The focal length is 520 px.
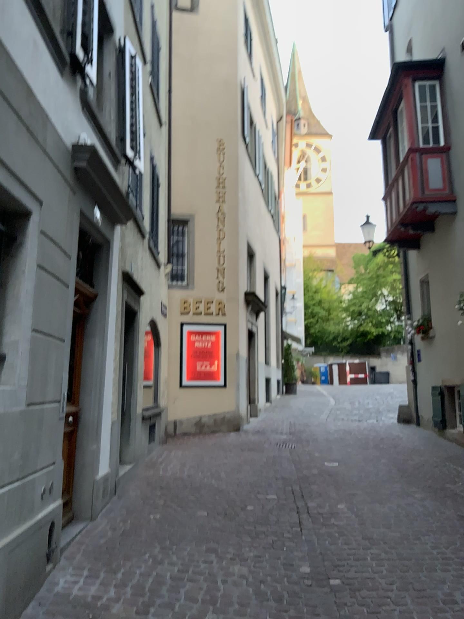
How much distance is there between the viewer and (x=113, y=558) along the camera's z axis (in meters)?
3.73

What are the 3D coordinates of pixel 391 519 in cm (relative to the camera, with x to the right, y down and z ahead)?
(145, 194, 476)

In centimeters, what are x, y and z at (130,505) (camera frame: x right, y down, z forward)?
(-96, 185, 486)

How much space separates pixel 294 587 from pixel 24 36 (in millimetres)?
3737

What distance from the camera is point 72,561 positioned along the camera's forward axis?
3.65 metres

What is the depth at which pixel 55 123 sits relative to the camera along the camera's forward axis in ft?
11.2

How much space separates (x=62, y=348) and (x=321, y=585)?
7.91 feet

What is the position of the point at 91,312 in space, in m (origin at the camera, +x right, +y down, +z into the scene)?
(-1.29, 0.04, 4.75)

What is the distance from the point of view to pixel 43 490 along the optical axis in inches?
132

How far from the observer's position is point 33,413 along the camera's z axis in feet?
10.2

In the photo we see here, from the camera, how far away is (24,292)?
2.92 m

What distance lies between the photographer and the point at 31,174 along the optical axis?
2959 millimetres

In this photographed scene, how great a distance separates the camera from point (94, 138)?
4297mm

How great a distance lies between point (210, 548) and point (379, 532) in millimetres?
1516

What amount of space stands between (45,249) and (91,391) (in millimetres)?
1822

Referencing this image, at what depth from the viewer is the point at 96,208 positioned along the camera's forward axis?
14.4 feet

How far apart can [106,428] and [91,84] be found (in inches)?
119
